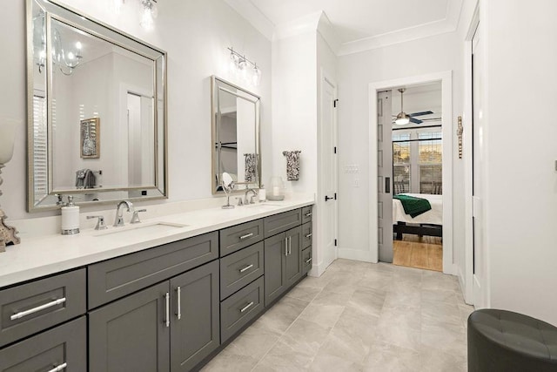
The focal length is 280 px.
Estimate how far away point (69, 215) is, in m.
1.464
